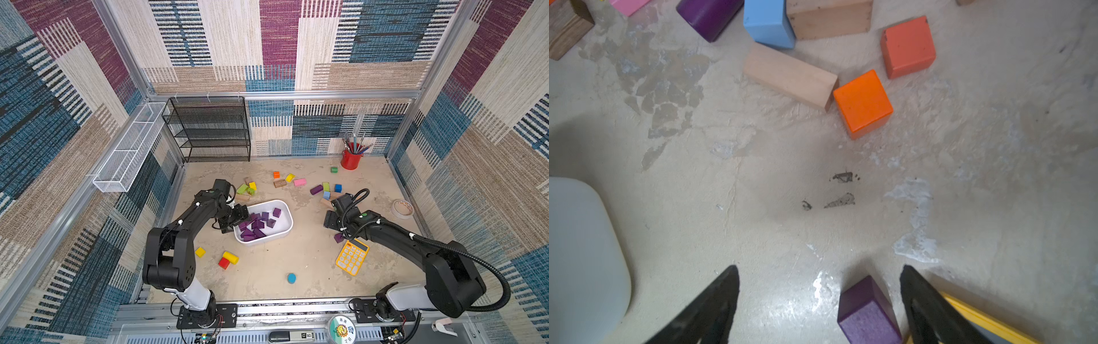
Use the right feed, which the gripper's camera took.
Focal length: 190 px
Operator: Whether the light blue block at [768, 23] is to the gripper's right. Answer yes or no.
Robot: No.
Operator: hmm, the wooden bar at [789, 77]... left of my hand or right?
Robot: left
Operator: In the picture from the camera on the wrist, what's the up/down difference between the light blue block at [768, 23] and the gripper's direction line? Use inches. Digits only. Positive means up.
Robot: +4.5
Operator: The wooden bar at [789, 77]: how far in front of the fingers, along the direction the hand points? Use inches. Digits only.
Robot: 4.0
Operator: How much left-right adjustment before the fingers are lined up with the loose purple cube at [868, 313]? Use inches. Digits only. Positive means left.
Robot: -1.1
